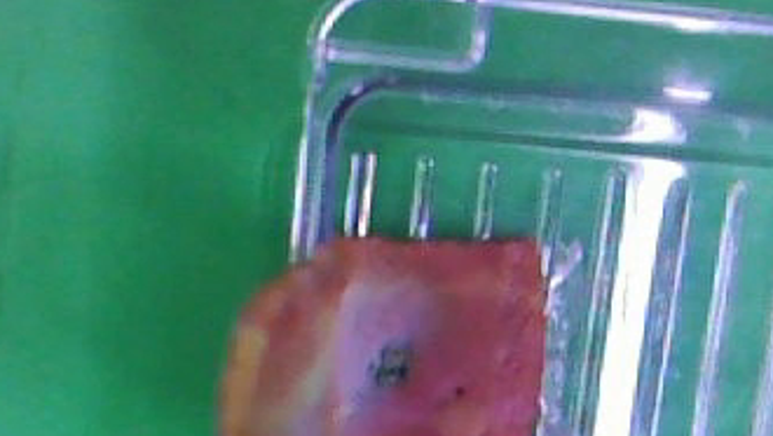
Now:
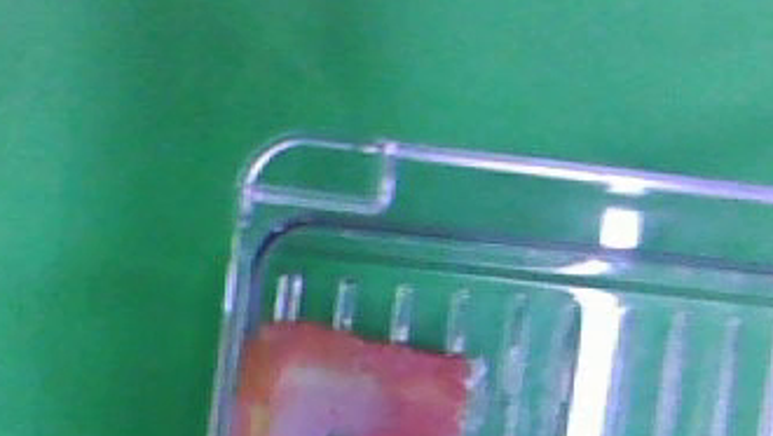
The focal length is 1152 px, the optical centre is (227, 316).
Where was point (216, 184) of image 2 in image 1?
[279, 52]
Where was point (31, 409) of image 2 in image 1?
[85, 304]
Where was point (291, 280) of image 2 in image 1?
[365, 159]
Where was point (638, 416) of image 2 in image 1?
[752, 304]
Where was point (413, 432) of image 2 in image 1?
[502, 324]
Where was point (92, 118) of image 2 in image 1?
out of view
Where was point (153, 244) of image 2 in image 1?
[213, 122]
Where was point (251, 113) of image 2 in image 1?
out of view
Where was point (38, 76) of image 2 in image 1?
out of view
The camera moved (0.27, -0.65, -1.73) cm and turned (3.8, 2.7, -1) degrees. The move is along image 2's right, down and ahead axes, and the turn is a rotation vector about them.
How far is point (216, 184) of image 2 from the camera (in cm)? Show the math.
In image 1: (279, 52)
Lens distortion: small
Corrected for the turn = (279, 52) rotated by (-3.8, -2.7, 1) degrees = (228, 132)
Parallax in y = 132 - 184 = -52 px
Pixels from centre = 132 - 316 = -184 px
Depth = (focal length * move down - pixels from centre * move ahead) / parallax = (1152 * (-0.65) - (-184) * (-1.73)) / (-52) = (-748.8 - 318.32) / (-52) = -1067.12 / (-52) = 20.5 cm
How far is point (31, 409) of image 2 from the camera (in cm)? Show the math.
In image 1: (85, 304)
Lens distortion: small
Corrected for the turn = (85, 304) rotated by (-3.8, -2.7, 1) degrees = (29, 378)
Parallax in y = 378 - 409 = -31 px
Pixels from centre = 378 - 316 = 62 px
Depth = (focal length * move down - pixels from centre * move ahead) / parallax = (1152 * (-0.65) - 62 * (-1.73)) / (-31) = (-748.8 - (-107.26)) / (-31) = -641.54 / (-31) = 20.7 cm
